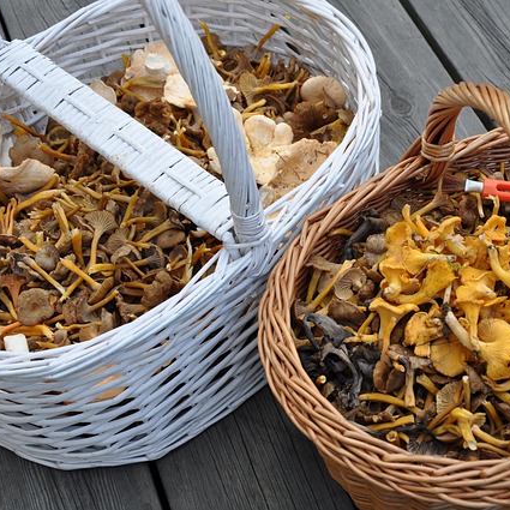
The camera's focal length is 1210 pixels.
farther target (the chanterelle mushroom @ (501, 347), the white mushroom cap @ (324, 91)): the white mushroom cap
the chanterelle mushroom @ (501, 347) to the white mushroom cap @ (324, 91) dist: 38.7 centimeters
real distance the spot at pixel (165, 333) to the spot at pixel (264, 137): 26.4 centimeters
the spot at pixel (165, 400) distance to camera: 107.9 centimeters
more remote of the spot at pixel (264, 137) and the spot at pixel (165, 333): the spot at pixel (264, 137)
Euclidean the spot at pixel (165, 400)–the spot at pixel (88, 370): 11.1 centimeters
